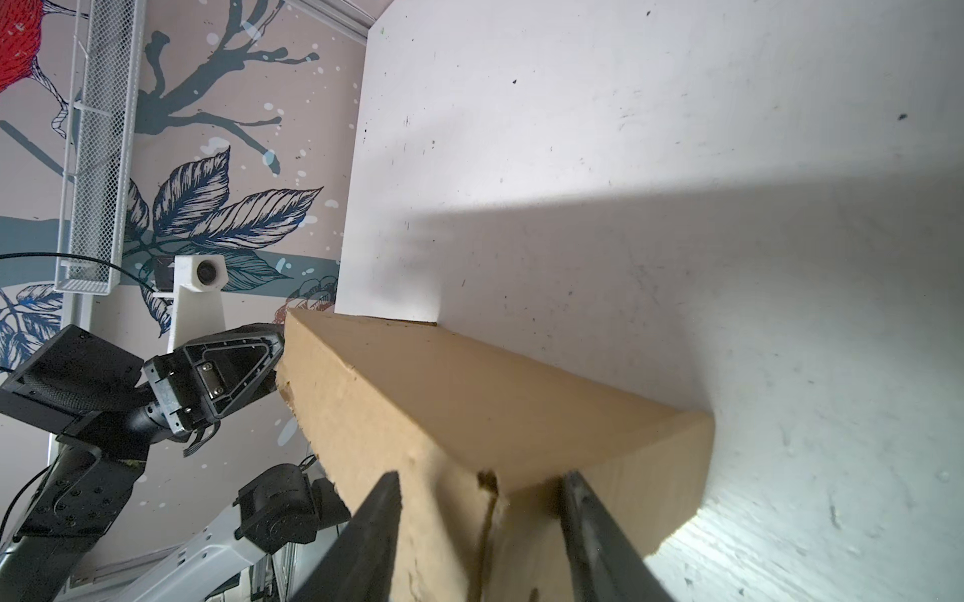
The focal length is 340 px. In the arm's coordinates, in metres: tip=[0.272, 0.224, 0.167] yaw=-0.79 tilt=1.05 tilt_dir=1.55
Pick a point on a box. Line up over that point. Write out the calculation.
Box: pixel (406, 398)
Spot straight below the gripper: (476, 489)
Gap right in the image ≈ -0.045 m
Gap up in the image ≈ 0.020 m
Image right, in the arm's axes = (cos(yaw), sin(yaw)) = (cos(-0.79), sin(-0.79)) = (0.704, -0.710)
Image up, in the arm's axes = (-sin(yaw), cos(yaw)) = (0.710, 0.704)
Move = gap right × image right + gap up × image up = -0.045 × (0.704, -0.710) + 0.020 × (0.710, 0.704) = (-0.017, 0.046) m
Target = tip + move = (0.272, 0.224) + (-0.017, 0.046) = (0.255, 0.270) m
Distance to move = √((-0.017)² + 0.046²) = 0.049 m
Lined up before moving (within 0.02 m)? 0.049 ≥ 0.02, so no
